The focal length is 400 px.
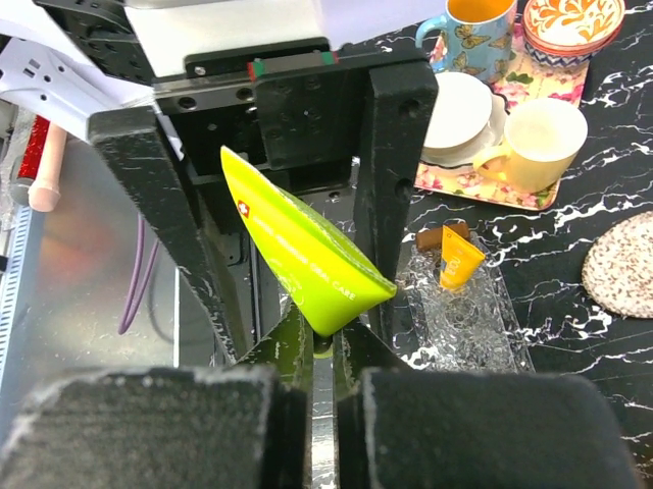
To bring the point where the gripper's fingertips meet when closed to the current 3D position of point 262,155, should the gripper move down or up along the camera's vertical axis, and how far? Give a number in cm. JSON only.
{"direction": "up", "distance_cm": 5.9}

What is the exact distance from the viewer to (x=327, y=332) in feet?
0.333

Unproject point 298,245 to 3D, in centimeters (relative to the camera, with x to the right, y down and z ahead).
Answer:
(-0.7, -0.1, 8.4)

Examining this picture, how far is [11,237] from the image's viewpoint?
2.543 feet

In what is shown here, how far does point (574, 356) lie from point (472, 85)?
34.6 cm

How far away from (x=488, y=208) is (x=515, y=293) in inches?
4.67

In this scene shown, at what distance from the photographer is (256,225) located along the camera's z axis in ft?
0.300

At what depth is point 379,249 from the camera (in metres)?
0.162

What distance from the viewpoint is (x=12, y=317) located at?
70.2 centimetres

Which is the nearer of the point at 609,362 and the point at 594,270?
the point at 609,362

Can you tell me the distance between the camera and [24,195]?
0.749 m

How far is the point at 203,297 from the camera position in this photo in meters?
0.158

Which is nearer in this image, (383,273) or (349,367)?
(349,367)

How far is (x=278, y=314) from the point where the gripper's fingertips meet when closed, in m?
0.427

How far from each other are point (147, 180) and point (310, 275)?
0.078 m

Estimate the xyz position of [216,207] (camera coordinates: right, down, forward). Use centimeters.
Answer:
(-5.0, -1.8, 17.5)

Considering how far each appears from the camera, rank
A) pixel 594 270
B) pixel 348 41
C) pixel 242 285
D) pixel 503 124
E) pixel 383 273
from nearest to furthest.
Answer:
pixel 383 273
pixel 594 270
pixel 503 124
pixel 242 285
pixel 348 41

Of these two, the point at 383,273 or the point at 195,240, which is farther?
the point at 383,273

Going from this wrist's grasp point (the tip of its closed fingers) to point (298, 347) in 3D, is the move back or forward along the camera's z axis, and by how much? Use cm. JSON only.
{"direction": "back", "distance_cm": 5.6}

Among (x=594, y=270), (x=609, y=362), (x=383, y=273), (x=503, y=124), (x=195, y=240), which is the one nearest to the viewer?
(x=195, y=240)

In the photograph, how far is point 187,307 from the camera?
602mm

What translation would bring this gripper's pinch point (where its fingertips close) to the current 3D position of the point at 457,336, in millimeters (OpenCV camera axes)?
(136, 73, 271)

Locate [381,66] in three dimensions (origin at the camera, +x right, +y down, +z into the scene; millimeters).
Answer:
(16, -59, 130)

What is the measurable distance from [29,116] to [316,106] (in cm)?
101.6

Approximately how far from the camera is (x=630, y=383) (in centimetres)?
41.9

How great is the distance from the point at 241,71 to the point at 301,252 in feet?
0.267

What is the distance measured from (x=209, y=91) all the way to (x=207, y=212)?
4.8cm
